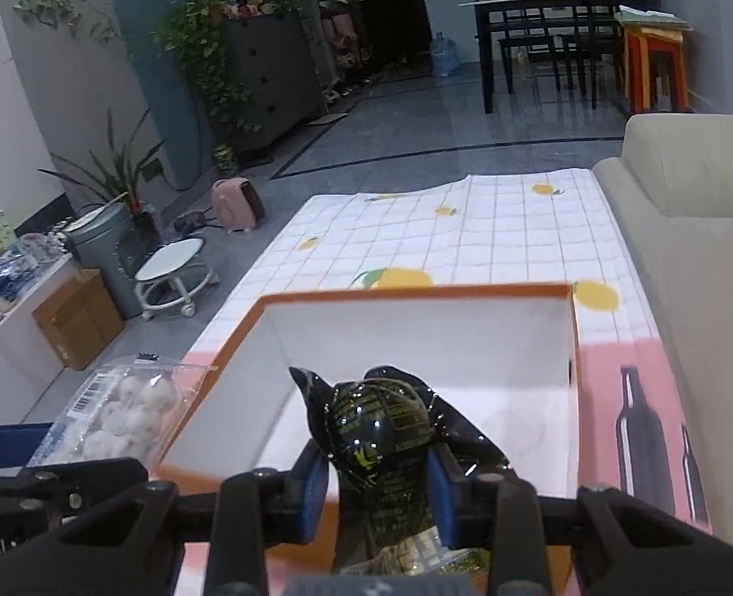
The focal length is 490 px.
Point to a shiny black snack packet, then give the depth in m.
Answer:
(383,427), 0.133 m

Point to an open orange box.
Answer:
(570, 420)

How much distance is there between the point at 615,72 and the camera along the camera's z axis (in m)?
2.88

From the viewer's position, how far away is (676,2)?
194.0 cm

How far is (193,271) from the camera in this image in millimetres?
1666

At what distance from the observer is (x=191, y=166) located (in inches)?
109.37

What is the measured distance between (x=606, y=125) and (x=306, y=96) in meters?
2.27

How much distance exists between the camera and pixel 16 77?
1.55 metres

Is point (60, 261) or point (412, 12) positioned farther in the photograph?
point (412, 12)

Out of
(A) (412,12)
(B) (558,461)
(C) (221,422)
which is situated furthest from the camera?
(A) (412,12)

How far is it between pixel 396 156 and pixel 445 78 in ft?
7.28

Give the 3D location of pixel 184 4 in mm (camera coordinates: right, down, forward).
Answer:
(-1107, -1803, 2444)

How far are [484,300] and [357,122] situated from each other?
3.33 metres

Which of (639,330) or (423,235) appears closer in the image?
(639,330)

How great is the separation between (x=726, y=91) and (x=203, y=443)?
2.46 m

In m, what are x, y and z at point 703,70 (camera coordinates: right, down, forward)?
(1.684, -1.208, 1.854)

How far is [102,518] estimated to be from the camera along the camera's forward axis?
0.07m

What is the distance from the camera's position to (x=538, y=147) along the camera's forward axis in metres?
2.29

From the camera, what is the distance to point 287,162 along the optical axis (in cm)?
293.5
